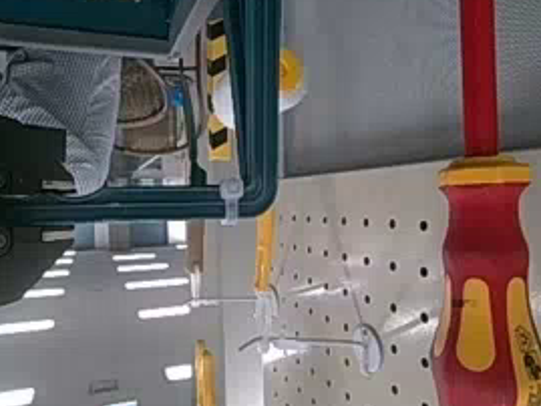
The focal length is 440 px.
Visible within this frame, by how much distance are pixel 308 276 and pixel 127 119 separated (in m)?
1.266

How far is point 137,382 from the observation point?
9.001 feet

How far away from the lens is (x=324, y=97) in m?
0.436

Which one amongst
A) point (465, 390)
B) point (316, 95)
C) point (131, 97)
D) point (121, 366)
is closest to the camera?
point (465, 390)

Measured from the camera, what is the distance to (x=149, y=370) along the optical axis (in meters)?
2.816

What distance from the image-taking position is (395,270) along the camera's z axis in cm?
30.0

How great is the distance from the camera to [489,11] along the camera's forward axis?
13.3 cm

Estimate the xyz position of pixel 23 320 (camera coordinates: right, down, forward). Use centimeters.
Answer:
(-171.8, 81.9, 291.5)

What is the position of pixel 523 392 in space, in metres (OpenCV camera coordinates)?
(0.070, 0.052, 0.121)

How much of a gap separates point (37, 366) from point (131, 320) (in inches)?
26.00

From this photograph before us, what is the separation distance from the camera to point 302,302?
42.0 centimetres

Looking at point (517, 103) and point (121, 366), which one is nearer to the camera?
point (517, 103)

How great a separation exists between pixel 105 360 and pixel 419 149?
2959 millimetres

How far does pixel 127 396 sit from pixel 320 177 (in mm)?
2771

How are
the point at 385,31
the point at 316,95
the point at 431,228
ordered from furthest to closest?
1. the point at 316,95
2. the point at 385,31
3. the point at 431,228

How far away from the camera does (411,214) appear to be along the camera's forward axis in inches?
11.27

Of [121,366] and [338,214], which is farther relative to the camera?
[121,366]

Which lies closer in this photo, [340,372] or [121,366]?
[340,372]

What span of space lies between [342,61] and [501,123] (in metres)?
0.182

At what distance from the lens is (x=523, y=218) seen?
0.217 metres

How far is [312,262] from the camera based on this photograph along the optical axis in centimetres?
40.2

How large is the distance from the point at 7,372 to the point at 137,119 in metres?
2.109

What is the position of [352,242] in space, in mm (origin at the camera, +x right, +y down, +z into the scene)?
(64, 31, 344)
